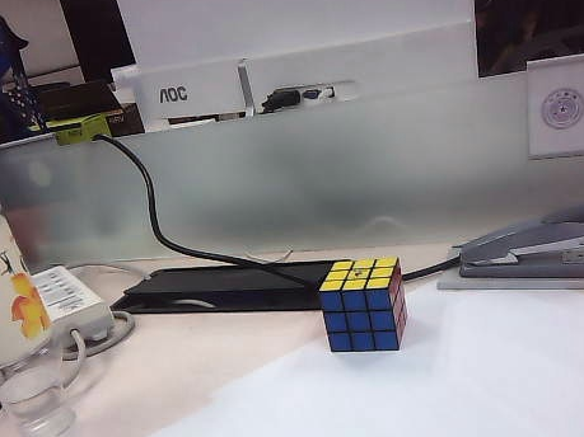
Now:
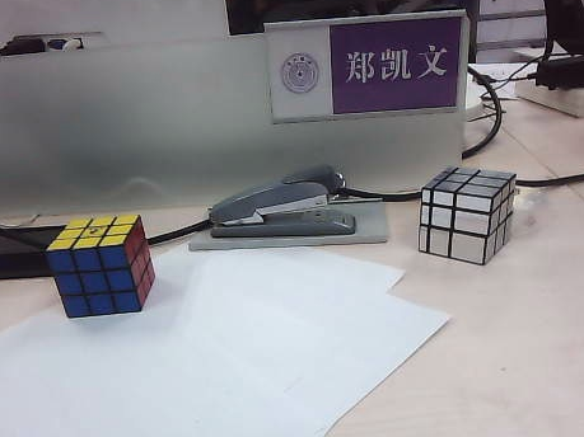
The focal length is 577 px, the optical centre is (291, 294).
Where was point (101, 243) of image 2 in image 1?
[367, 285]
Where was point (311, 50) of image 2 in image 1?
[577, 84]
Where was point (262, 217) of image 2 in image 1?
[517, 258]
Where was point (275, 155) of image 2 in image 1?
[528, 192]
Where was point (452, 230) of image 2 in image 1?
out of view
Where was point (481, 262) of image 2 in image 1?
out of view
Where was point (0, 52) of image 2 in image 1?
[263, 106]
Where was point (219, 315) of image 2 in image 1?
[480, 360]
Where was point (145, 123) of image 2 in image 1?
[395, 165]
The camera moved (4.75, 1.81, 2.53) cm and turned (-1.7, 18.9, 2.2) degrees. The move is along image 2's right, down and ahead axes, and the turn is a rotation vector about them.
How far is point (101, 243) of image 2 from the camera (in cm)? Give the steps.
Same point in image 1: (367, 285)
Lens distortion: small
Corrected for the turn = (367, 285) rotated by (1.7, -18.9, -2.2) degrees = (174, 268)
Shift in x = 174 − 101 = 73 px
Pixels from centre = 174 − 291 = -117 px
Depth = (focal length × move right − pixels from centre × move ahead) ÷ shift = (577 × 4.75 − (-117) × 2.53) ÷ 73 = (2740.75 − (-296.01)) ÷ 73 = 3036.76 ÷ 73 = 41.6 cm
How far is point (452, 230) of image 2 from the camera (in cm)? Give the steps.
Same point in image 1: out of view, so can't triangulate
Estimated depth ≈ 46.1 cm
